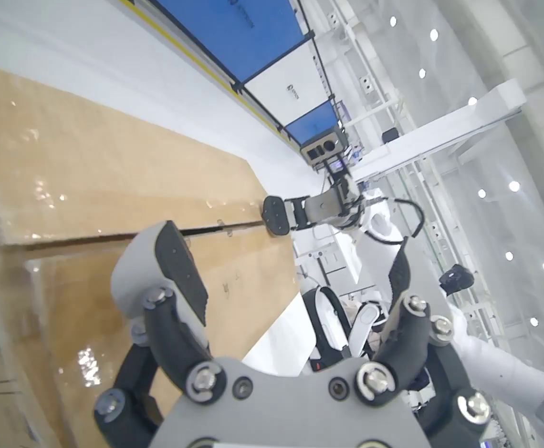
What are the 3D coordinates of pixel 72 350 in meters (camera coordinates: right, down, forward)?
(-0.092, 0.058, 0.105)

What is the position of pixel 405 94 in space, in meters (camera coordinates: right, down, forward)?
(3.276, -3.222, 5.284)

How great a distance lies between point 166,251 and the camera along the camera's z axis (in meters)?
0.10

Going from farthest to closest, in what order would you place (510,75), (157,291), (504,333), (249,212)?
(504,333) > (510,75) > (249,212) > (157,291)

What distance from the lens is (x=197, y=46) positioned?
7.389 ft

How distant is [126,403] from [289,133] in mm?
4476

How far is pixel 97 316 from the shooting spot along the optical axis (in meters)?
0.12

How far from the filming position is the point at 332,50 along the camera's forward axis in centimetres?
533.8

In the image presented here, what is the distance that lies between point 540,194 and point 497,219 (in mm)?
1263

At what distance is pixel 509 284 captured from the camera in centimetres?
478.7

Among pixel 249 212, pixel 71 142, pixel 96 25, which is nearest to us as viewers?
pixel 71 142

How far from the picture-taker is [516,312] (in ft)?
15.60

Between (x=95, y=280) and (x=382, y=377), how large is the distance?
14.2 centimetres

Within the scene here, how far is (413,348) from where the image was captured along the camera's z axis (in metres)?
0.06

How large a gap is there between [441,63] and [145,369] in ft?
21.89

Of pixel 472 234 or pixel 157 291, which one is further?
pixel 472 234

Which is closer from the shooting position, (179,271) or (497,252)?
(179,271)

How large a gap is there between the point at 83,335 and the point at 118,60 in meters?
1.85

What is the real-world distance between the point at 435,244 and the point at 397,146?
9.348ft

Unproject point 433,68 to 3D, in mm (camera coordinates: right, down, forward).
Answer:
(3582, -3508, 4660)

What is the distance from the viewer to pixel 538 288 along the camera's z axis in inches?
164.55

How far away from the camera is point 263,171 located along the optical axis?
278.4cm

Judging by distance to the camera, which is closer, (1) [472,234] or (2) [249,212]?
(2) [249,212]
